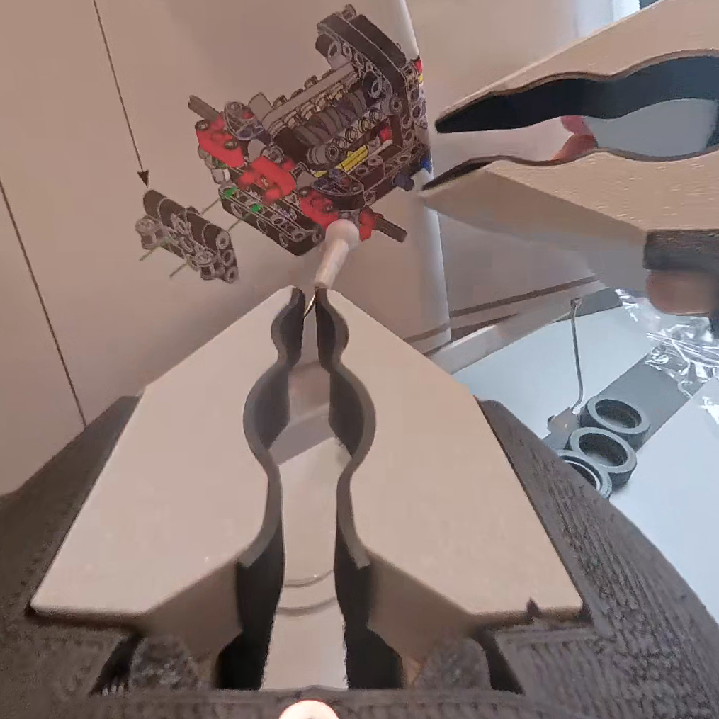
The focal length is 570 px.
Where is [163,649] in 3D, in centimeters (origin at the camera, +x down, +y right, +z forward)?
(3.0, -2.1, 5.9)

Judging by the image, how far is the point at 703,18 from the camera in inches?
5.66

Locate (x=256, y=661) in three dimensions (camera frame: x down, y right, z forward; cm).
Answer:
(14.1, -5.0, 26.5)

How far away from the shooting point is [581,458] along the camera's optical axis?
37.3 cm

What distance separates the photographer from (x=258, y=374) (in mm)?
100

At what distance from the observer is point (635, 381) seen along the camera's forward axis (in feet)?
1.59

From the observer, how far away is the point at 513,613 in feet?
0.22

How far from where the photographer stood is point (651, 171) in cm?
13.8

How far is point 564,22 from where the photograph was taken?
214mm

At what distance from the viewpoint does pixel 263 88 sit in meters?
0.14

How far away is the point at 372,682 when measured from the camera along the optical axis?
26.7 centimetres

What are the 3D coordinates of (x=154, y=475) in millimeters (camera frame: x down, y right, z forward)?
(17, -30, 79)
